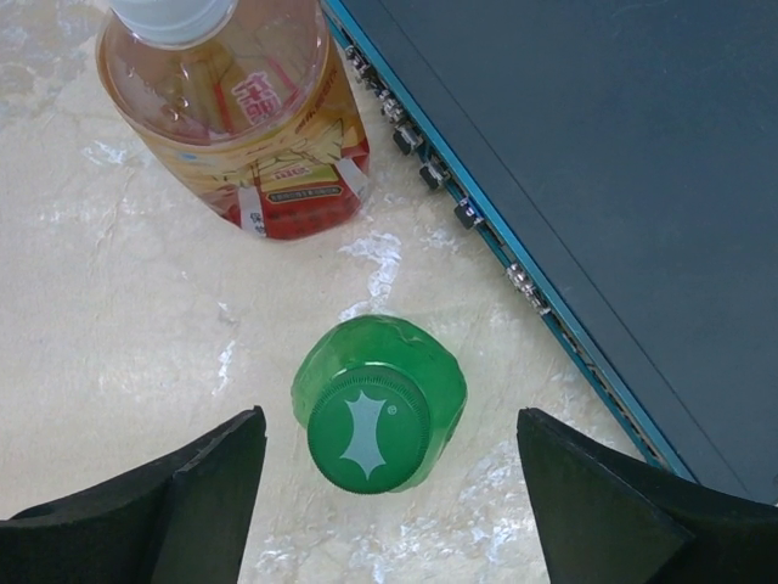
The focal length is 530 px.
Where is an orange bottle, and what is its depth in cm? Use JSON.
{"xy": [224, 78], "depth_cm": 14.2}
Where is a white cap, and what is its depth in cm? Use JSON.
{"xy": [152, 27], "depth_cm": 12.2}
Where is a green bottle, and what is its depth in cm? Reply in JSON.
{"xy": [377, 394], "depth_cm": 12.3}
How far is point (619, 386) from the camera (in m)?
0.242
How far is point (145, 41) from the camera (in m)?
0.129
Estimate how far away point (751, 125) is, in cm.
25.0
